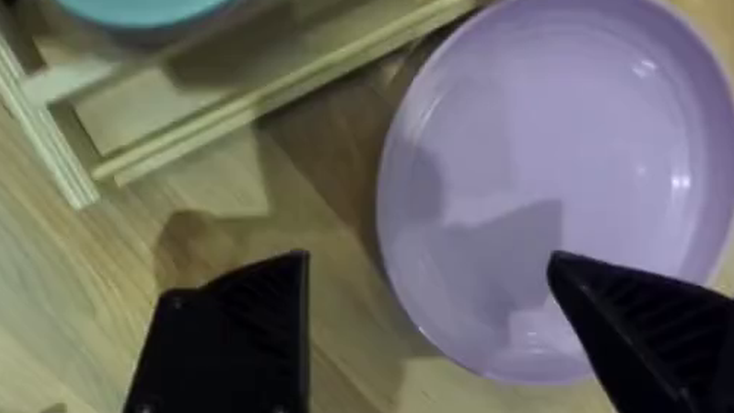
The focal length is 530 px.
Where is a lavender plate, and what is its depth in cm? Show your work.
Pixel: (577, 144)
Endpoints: (400, 299), (713, 52)
Span in pixels = √((713 − 400)² + (299 − 52)²) = 399 px
Actual span ≈ 17.5 cm
Distance from the camera = focal length × actual span / span in pixels = 530 × 17.5 / 399 = 23.2 cm
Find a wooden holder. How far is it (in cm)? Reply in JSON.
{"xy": [138, 131], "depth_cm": 21.1}
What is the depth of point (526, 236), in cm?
25.5
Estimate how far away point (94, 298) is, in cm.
22.5
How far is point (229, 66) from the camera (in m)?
0.213
